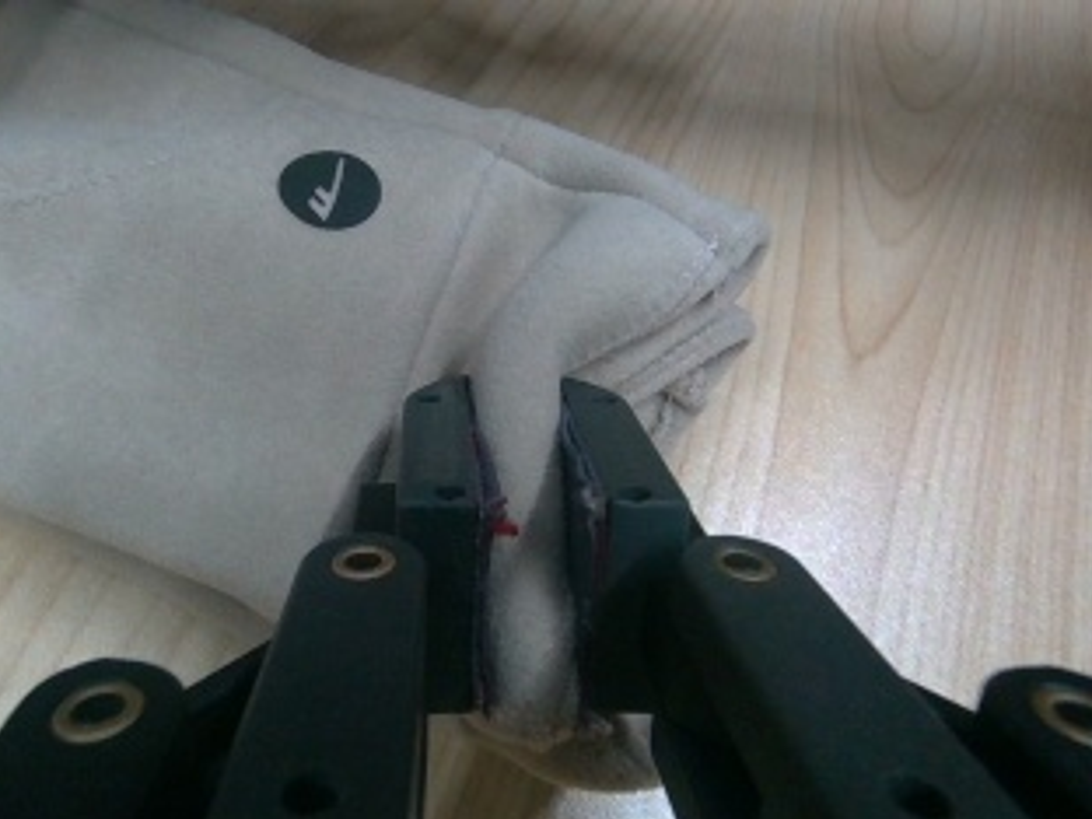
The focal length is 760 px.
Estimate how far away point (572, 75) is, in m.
0.173
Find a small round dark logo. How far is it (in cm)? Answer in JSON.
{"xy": [327, 183], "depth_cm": 14.1}
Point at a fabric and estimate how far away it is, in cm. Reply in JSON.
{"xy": [99, 316], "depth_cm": 11.9}
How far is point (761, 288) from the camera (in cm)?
14.2
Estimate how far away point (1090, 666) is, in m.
0.111
